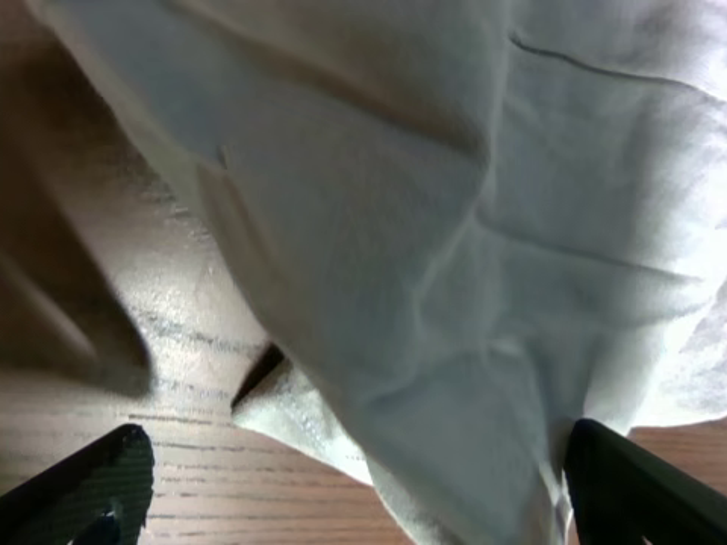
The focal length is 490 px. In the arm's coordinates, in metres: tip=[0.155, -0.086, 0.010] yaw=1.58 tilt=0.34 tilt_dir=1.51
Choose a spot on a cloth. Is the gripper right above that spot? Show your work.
Cloth: at (502, 182)
Where the gripper would land: (317, 385)
Error right in the picture ≈ 0.042 m
Error up in the picture ≈ 0.043 m
Picture right, in the arm's axes = (cos(yaw), sin(yaw)) = (cos(1.58), sin(1.58)) = (-0.009, 1.000)
Picture up, in the arm's axes = (-sin(yaw), cos(yaw)) = (-1.000, -0.009)
Move = error right × picture right + error up × picture up = 0.042 × (-0.009, 1.000) + 0.043 × (-1.000, -0.009) = (-0.043, 0.042) m
Goal = tip + move = (0.155, -0.086) + (-0.043, 0.042) = (0.112, -0.044) m
Distance to move = √((-0.043)² + 0.042²) = 0.060 m
Lined up (within 0.02 m)? 0.060 ≥ 0.02, so no
